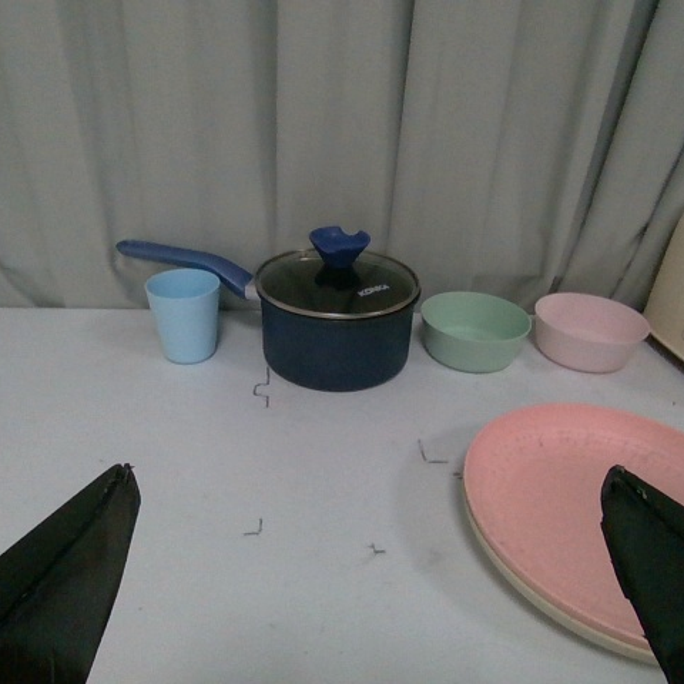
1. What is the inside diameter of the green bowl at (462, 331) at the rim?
11.1 cm
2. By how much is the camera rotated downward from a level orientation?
29°
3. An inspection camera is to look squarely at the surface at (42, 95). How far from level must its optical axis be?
5°
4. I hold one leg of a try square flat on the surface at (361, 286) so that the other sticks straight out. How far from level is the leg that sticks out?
84°
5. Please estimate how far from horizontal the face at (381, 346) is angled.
83°
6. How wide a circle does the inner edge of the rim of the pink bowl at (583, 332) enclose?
11.4 cm
